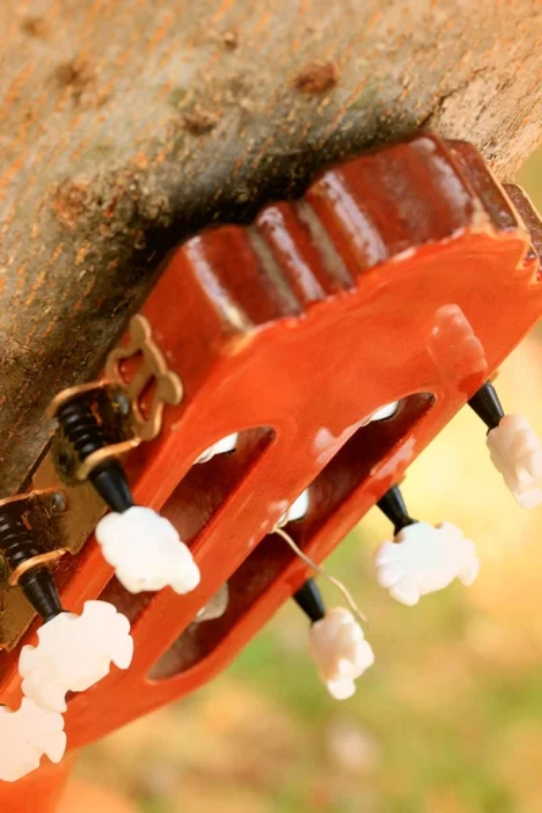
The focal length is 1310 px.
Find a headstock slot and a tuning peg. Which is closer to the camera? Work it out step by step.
Headstock slot: pixel (304, 531), depth ≈ 27.4 cm
Tuning peg: pixel (128, 520), depth ≈ 20.5 cm
Comparison: 20.5 < 27.4
Closer to the camera: tuning peg
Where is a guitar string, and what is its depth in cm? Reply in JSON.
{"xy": [321, 573], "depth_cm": 27.6}
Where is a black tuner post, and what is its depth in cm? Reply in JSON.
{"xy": [91, 443], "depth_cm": 20.9}
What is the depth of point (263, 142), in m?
0.209
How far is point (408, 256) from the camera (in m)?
0.197
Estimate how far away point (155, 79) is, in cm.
19.3
